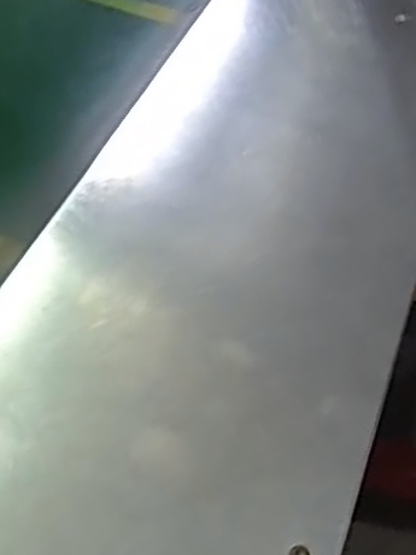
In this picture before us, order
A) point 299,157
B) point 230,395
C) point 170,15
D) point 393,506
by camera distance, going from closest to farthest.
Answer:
point 230,395, point 299,157, point 170,15, point 393,506

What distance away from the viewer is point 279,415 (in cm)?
48.6

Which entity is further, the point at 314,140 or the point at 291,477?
the point at 314,140

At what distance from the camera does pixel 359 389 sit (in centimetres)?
51.2

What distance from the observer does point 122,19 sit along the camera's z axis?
78.4 centimetres

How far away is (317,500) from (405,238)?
0.224 metres

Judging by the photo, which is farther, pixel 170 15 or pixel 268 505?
pixel 170 15

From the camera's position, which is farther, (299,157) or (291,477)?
(299,157)

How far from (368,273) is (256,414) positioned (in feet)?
0.483

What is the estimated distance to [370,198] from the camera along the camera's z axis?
614 millimetres

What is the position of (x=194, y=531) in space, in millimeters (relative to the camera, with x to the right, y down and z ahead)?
(-7, 142, 442)

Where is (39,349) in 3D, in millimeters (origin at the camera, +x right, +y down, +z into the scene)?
(-107, 46, 505)

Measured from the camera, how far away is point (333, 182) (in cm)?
62.3

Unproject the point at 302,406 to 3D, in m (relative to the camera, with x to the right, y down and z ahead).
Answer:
(0.059, 0.081, 0.494)

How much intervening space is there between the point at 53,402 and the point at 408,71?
435 millimetres

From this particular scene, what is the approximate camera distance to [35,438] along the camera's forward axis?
1.542 feet

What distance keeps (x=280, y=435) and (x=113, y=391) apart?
10.6 centimetres

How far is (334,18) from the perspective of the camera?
745mm

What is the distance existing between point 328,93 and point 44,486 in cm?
40.2

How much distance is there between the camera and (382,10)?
0.761 meters

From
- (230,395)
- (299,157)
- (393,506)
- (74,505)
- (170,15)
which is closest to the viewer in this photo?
(74,505)

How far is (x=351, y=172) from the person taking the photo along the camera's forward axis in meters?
0.628

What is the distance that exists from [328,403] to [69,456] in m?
0.164
